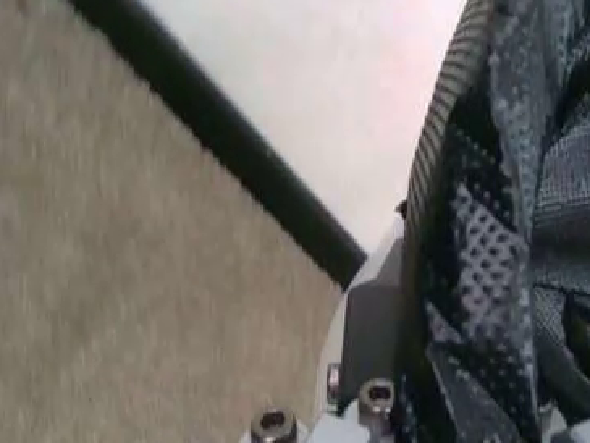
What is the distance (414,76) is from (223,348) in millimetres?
243

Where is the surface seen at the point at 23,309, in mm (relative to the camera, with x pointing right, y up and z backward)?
(-180, -46, -380)

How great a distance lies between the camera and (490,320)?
0.082 meters

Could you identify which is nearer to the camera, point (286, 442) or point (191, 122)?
point (286, 442)

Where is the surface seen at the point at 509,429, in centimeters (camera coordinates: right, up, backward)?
(3.5, -2.5, -7.9)

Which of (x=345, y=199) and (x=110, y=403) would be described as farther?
(x=345, y=199)

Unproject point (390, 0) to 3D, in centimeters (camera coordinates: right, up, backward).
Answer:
(7.5, 12.7, -40.4)

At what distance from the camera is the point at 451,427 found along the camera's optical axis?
3.12 inches

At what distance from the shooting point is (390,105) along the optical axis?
0.457m

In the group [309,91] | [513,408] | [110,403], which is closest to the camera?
[513,408]

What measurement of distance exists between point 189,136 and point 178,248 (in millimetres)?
85

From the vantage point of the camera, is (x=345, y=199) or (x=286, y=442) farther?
(x=345, y=199)

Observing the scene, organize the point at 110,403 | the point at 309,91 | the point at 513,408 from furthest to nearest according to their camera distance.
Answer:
the point at 309,91 > the point at 110,403 > the point at 513,408

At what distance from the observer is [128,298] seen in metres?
0.431

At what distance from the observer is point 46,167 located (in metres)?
0.419

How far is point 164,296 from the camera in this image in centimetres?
45.1

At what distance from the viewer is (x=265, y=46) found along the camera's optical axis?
0.456 metres

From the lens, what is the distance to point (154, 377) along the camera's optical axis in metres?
0.426

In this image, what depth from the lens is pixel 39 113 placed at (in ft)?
1.402

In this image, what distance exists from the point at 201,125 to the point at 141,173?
0.226 feet

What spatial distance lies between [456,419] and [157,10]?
43.5 centimetres

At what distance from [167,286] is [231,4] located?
18.1 centimetres

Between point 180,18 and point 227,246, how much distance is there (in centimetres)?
15.4
